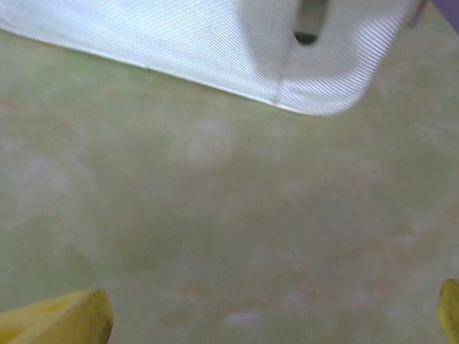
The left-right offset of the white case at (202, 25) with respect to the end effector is 32 millimeters to the left.
